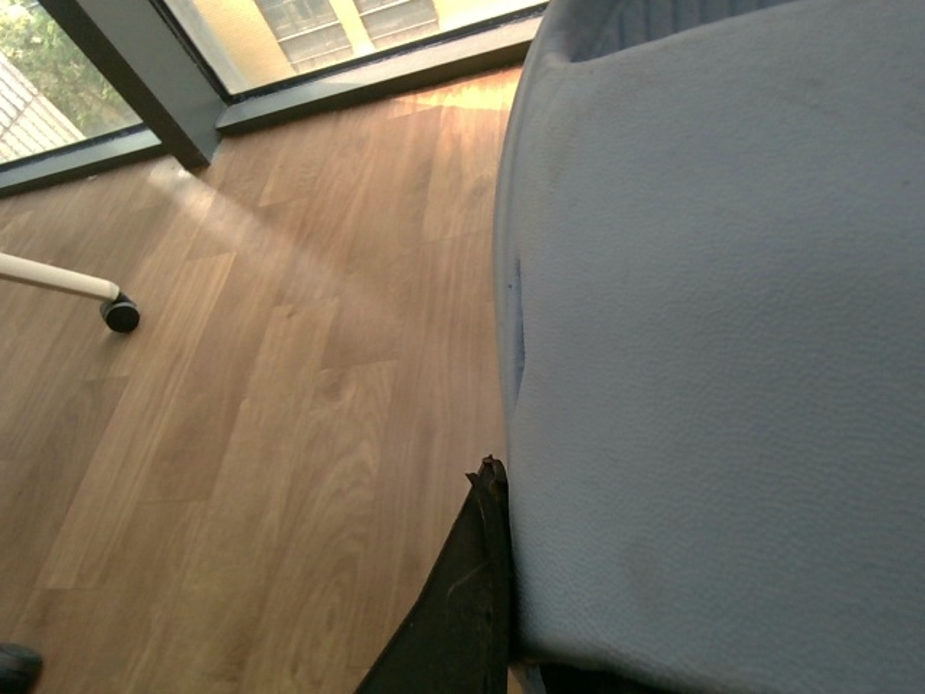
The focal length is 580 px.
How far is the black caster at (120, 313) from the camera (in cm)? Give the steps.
Physical span ≈ 5.6 cm
Opposite edges: (113, 300), (131, 331)
Apparent span = √((131 − 113)² + (331 − 300)²) = 36 px
Distance from the camera = focal length × physical span / apparent span = 580 × 5.6 / 36 = 90.2 cm
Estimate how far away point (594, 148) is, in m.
0.083
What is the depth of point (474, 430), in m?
0.611
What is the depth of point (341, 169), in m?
0.999
